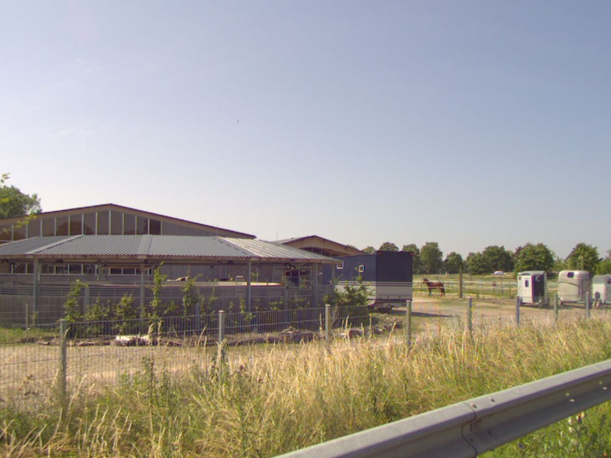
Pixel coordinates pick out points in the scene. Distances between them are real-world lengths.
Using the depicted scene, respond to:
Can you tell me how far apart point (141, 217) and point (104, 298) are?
3178 centimetres

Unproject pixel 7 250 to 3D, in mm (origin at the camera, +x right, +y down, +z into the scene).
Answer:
(-11452, 745, 21010)

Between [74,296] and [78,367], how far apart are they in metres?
10.7

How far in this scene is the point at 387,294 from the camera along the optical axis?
35.0m

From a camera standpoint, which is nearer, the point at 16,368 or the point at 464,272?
the point at 16,368

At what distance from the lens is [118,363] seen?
13.7 metres

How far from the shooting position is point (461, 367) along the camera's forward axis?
396 inches

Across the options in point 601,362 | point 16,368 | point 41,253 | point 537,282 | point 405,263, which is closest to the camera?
point 601,362

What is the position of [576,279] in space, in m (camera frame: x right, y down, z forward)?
(20.53, 3.79, 47.53)

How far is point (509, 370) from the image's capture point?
9604 mm

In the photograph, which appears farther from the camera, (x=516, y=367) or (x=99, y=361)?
(x=99, y=361)

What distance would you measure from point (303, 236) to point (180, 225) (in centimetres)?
1090

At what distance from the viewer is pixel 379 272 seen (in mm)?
34939

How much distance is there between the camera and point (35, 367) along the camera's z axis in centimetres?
1269

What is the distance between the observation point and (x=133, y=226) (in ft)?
179

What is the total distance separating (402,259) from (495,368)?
86.2 feet

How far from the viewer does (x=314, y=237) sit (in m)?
51.9

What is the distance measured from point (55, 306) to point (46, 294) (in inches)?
146

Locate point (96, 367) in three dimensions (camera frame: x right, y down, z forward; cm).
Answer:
(-484, 309, 1284)

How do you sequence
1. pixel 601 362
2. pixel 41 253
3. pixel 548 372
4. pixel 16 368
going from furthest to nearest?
pixel 41 253, pixel 16 368, pixel 601 362, pixel 548 372

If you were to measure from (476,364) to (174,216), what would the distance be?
42.5 m

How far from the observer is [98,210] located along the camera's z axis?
47234 millimetres

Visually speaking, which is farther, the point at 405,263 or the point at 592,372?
the point at 405,263
